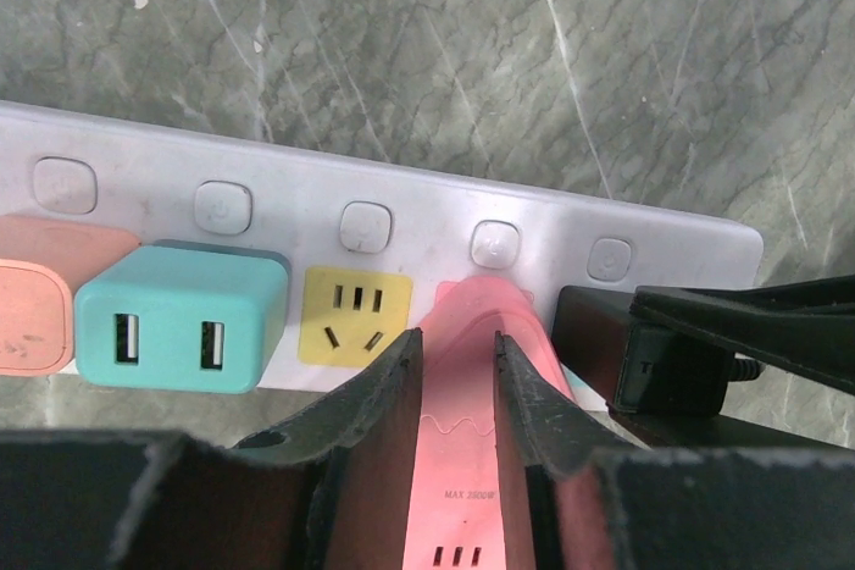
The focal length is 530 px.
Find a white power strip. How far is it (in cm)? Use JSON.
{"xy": [66, 166], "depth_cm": 14.5}
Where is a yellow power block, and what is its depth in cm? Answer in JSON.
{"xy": [354, 300], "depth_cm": 16.9}
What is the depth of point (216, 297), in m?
0.120
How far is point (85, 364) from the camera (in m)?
0.118
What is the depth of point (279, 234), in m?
0.160
